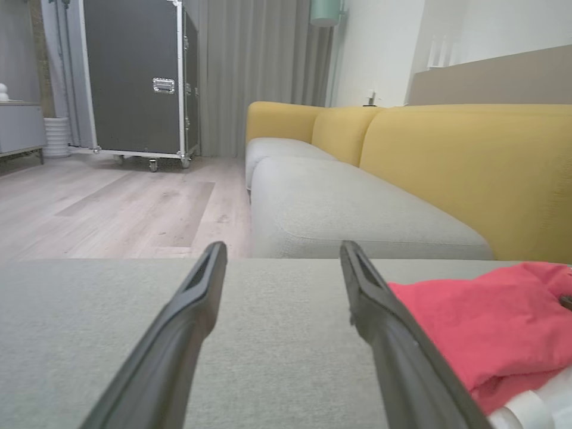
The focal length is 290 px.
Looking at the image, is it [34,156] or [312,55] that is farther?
[312,55]

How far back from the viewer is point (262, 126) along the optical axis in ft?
8.96

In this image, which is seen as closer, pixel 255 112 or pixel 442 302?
pixel 442 302

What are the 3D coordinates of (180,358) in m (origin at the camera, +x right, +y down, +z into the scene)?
(-0.024, 0.033, 0.063)

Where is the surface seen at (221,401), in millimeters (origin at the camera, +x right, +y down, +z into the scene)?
(-46, 134, 199)

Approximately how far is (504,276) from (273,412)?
24.0 centimetres

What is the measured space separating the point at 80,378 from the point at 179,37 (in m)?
2.53

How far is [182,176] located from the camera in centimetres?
243.8

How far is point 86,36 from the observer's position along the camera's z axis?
2.07 metres

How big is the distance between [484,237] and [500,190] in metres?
0.13

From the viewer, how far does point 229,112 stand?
11.308 ft

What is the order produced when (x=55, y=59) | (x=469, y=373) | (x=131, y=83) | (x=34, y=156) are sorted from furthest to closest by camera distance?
(x=55, y=59) → (x=34, y=156) → (x=131, y=83) → (x=469, y=373)

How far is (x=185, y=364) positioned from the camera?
0.212ft

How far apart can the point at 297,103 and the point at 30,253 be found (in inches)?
121.73

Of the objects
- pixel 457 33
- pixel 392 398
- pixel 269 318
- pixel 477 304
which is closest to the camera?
pixel 392 398

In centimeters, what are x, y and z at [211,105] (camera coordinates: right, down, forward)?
(-86.7, -125.9, 339.7)

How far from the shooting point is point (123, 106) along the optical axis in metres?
2.27

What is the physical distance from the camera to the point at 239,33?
3.23m

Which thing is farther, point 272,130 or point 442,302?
point 272,130

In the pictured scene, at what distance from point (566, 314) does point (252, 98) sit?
3.56 metres

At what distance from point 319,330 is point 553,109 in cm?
83.6

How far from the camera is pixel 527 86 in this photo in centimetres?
105.0

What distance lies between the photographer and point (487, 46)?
1.55 metres
